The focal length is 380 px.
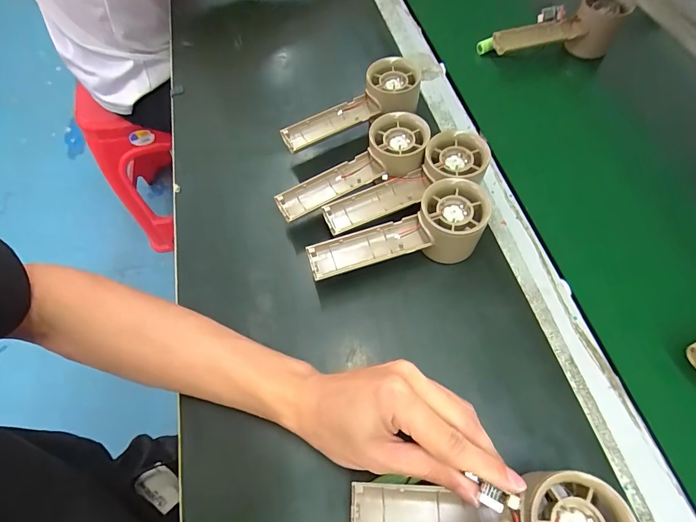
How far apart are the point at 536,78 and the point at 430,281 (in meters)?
0.36

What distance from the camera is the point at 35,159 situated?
163.8 centimetres

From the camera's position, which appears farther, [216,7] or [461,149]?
[216,7]

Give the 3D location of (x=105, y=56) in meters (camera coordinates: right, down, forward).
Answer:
(-0.463, -0.389, 0.725)

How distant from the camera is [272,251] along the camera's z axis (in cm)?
36.5

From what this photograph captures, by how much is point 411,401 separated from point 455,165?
22.2 centimetres

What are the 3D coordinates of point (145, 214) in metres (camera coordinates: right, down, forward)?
(-0.615, -0.141, 1.157)

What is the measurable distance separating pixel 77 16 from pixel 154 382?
2.374 feet

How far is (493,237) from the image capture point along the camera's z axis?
364 millimetres

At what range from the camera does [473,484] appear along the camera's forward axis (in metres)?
0.22

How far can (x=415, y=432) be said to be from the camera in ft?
0.71

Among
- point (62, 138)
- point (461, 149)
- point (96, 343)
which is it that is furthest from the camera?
point (62, 138)

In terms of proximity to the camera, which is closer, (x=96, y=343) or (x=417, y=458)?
(x=417, y=458)

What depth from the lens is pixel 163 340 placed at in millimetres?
278

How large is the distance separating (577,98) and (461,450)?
0.52 meters

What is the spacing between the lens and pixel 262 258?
0.36 meters

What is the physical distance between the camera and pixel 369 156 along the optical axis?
0.37 meters

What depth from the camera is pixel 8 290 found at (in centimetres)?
25.5

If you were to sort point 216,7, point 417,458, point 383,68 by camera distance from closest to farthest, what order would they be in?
point 417,458, point 383,68, point 216,7

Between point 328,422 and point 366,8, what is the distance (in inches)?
29.17

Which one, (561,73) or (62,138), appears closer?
(561,73)

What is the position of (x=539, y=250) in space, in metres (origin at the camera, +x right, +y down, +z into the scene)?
(0.179, -0.010, 0.356)

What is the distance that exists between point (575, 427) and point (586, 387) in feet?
0.11
